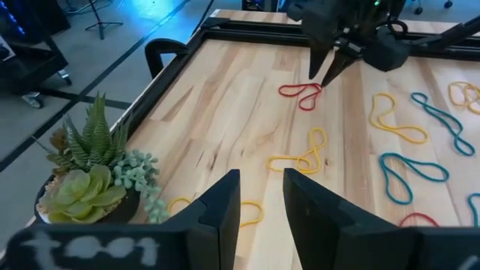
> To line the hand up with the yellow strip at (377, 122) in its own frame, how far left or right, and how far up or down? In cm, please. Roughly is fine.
Aligning the claw with the yellow strip at (377, 122) in the end effector's frame takes 20 centimeters right and 5 centimeters down.
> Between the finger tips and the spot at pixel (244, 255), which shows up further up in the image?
The finger tips are further up in the image.
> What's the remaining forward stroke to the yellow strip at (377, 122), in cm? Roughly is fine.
Something like 27 centimeters.
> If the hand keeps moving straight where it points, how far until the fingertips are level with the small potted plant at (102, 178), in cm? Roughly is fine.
Close to 12 centimeters.
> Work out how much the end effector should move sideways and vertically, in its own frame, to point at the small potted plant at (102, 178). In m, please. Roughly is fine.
To center the small potted plant at (102, 178) on the tool axis, the gripper moves 0.15 meters left and 0.07 meters down.
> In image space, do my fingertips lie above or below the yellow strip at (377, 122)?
The fingertips appear below the yellow strip at (377, 122) in the camera image.
